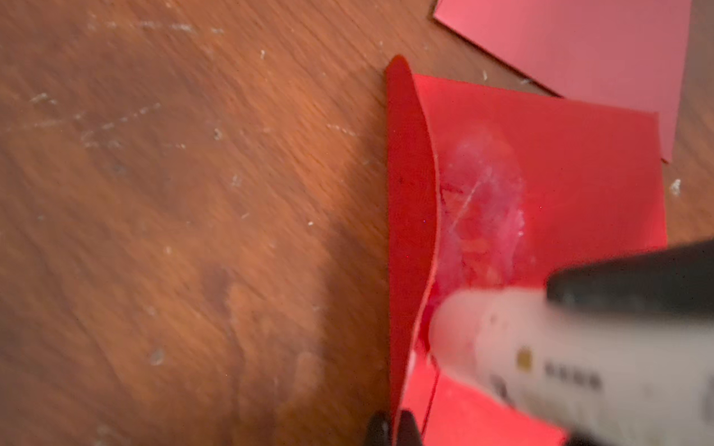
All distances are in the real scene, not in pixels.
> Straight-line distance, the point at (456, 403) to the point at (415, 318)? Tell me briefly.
Roughly 32 mm.
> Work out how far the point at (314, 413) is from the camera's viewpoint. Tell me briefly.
About 98 mm from the camera.
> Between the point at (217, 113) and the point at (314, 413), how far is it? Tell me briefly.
Somewhere around 76 mm.
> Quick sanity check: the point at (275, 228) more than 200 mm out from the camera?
No.
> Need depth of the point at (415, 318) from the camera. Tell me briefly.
Around 91 mm.
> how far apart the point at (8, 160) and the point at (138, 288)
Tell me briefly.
Looks like 38 mm.
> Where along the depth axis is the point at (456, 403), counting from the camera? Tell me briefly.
Around 105 mm.
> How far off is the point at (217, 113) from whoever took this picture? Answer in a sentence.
Its depth is about 101 mm.
